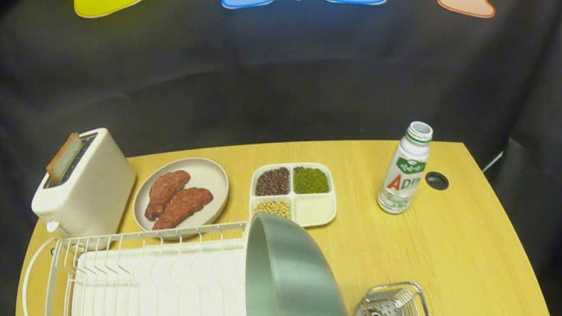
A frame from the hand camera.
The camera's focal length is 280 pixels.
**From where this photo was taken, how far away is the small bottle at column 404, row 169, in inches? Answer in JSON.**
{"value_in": 15.5}

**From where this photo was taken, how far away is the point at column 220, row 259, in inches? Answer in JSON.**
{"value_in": 16.0}

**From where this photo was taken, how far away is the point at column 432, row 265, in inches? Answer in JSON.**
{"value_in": 14.9}

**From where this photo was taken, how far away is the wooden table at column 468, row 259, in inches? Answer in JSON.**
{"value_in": 14.8}

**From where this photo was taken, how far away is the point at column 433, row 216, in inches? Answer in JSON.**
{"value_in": 18.3}

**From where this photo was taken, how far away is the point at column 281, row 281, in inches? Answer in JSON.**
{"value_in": 3.5}

